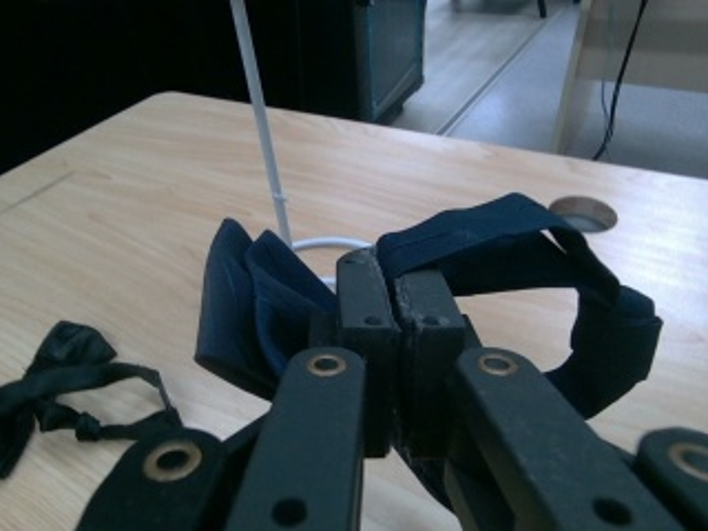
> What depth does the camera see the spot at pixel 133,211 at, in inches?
Estimated at 16.7 in.
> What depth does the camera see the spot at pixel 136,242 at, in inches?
Estimated at 15.4 in.
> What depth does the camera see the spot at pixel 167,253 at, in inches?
Estimated at 14.8 in.
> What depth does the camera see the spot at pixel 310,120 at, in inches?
Estimated at 21.1 in.
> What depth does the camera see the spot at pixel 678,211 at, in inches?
Estimated at 14.6 in.
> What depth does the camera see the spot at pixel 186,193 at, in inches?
Estimated at 17.4 in.
